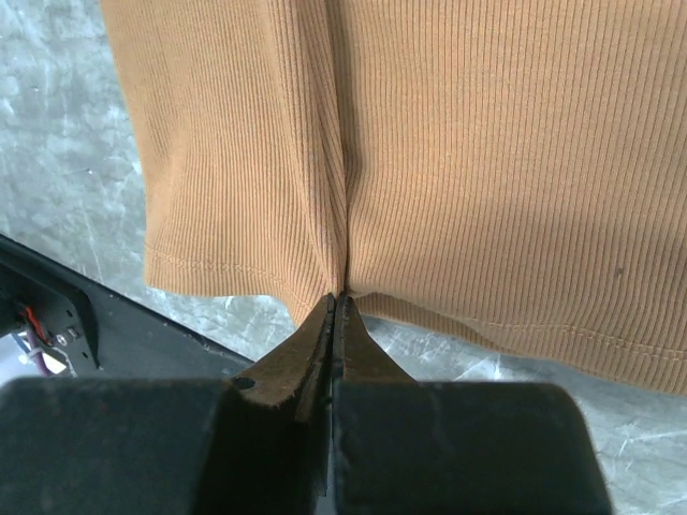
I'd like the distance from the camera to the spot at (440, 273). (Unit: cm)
13.1

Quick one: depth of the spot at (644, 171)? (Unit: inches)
3.9

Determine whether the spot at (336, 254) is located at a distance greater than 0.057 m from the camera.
yes

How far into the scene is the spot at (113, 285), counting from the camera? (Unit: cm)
25.8

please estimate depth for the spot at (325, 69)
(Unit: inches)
4.8

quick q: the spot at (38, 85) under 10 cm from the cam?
no

